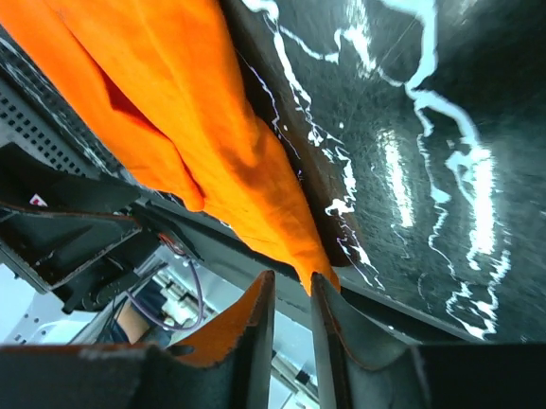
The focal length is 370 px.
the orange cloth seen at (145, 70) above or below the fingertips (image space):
Above.
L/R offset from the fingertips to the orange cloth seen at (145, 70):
2.6 inches to the left.
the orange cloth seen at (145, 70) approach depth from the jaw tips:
3.2 inches.
